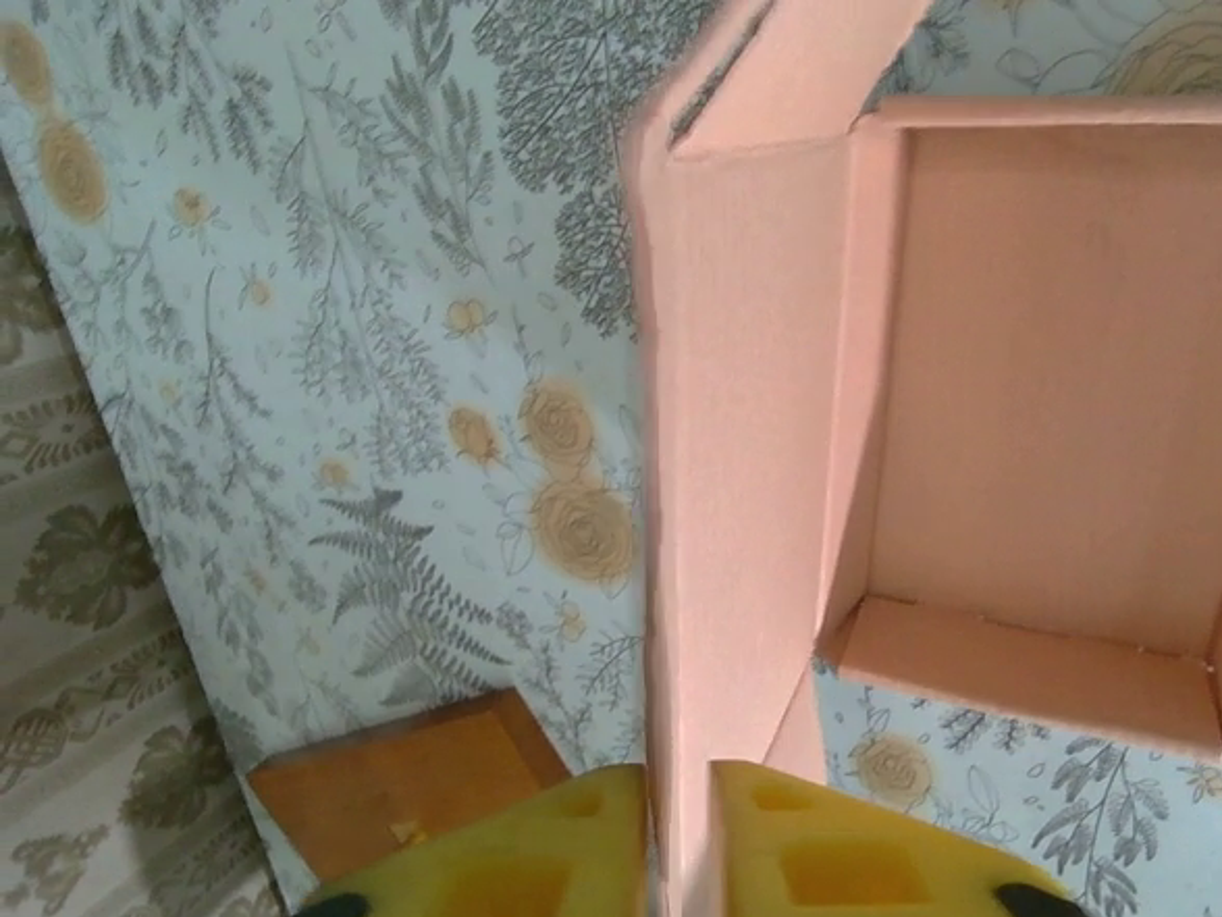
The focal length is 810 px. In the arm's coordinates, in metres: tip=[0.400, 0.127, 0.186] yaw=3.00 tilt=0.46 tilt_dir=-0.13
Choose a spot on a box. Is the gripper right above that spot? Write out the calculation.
Box: pixel (1040, 394)
Going straight down, the gripper lands at: (936, 393)
Gap right in the image ≈ 0.027 m
Gap up in the image ≈ 0.004 m
Image right, in the arm's axes = (cos(yaw), sin(yaw)) = (cos(3.00), sin(3.00)) = (-0.990, 0.141)
Image up, in the arm's axes = (-sin(yaw), cos(yaw)) = (-0.141, -0.990)
Move = gap right × image right + gap up × image up = 0.027 × (-0.990, 0.141) + 0.004 × (-0.141, -0.990) = (-0.027, 0.000) m
Target = tip + move = (0.400, 0.127) + (-0.027, 0.000) = (0.373, 0.127) m
Length of the move = √((-0.027)² + 0.000²) = 0.027 m
Lined up (within 0.02 m)? 0.027 ≥ 0.02, so no
